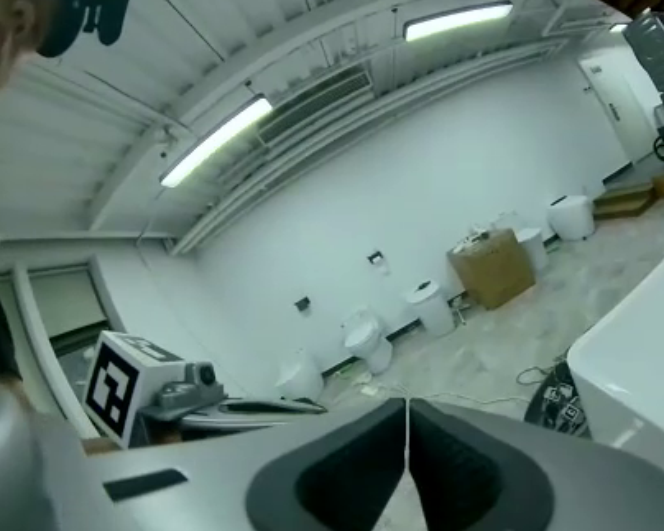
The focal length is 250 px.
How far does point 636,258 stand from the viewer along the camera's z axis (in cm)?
100.7

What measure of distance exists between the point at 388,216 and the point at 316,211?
0.915 meters

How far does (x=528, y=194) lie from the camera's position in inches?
98.48

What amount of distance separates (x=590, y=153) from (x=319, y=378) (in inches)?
200.18

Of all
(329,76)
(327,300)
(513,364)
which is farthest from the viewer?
(327,300)

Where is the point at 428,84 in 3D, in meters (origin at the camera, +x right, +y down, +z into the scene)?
(0.978, -2.130, 2.368)

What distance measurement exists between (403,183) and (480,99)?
1.645 meters

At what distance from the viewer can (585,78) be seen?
6.705 ft

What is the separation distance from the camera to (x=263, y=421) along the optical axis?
164 millimetres

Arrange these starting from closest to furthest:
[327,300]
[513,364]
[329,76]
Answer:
[513,364] < [329,76] < [327,300]

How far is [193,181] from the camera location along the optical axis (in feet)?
9.346

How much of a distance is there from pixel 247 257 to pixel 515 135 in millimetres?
3986

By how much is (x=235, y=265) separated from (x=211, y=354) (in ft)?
3.943

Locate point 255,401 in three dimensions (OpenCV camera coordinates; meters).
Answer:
(-0.074, 0.120, 0.213)

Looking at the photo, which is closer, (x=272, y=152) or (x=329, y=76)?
(x=329, y=76)

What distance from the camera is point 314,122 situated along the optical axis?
2.572 metres

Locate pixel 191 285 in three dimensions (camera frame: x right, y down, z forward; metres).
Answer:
(-1.898, 0.247, 3.323)

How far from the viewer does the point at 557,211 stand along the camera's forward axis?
7.154 feet

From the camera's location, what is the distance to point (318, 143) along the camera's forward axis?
2749 millimetres

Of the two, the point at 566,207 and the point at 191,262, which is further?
the point at 191,262

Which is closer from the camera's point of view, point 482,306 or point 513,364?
point 513,364

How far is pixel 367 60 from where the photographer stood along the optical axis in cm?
198.6

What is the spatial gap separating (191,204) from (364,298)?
8.443 feet
